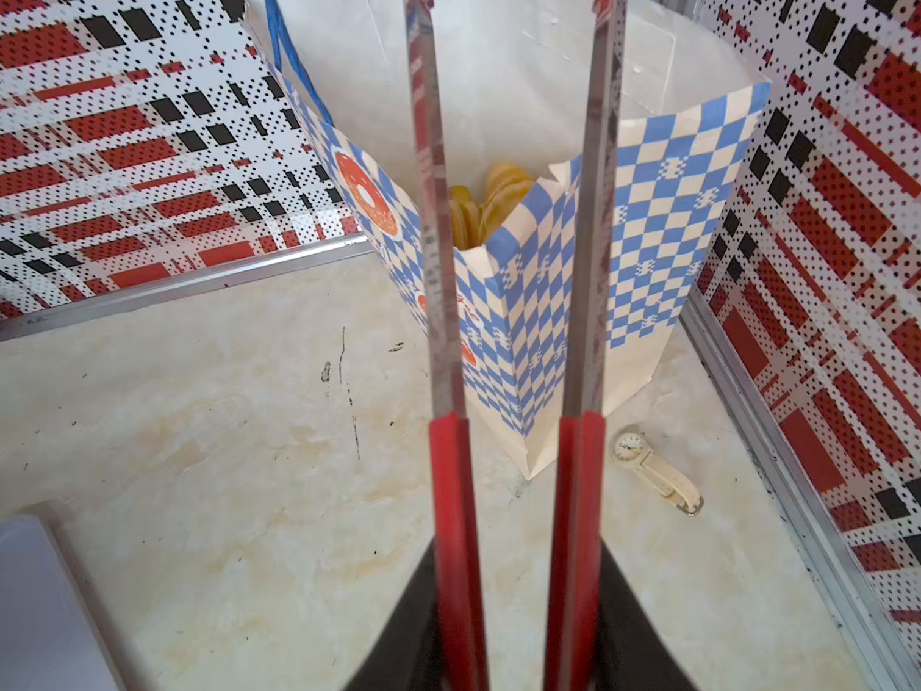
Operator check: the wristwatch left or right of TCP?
right
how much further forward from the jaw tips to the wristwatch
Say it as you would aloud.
one hundred eighty-four millimetres
